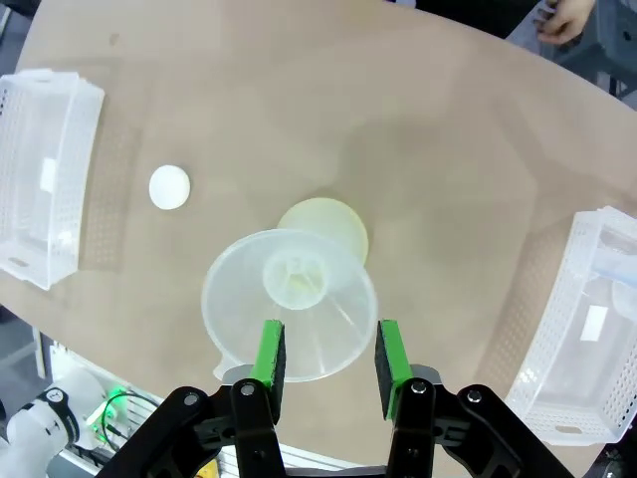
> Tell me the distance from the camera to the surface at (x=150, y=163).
41.8cm
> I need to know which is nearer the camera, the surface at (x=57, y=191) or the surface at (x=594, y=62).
the surface at (x=57, y=191)
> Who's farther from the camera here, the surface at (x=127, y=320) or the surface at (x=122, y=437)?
the surface at (x=122, y=437)
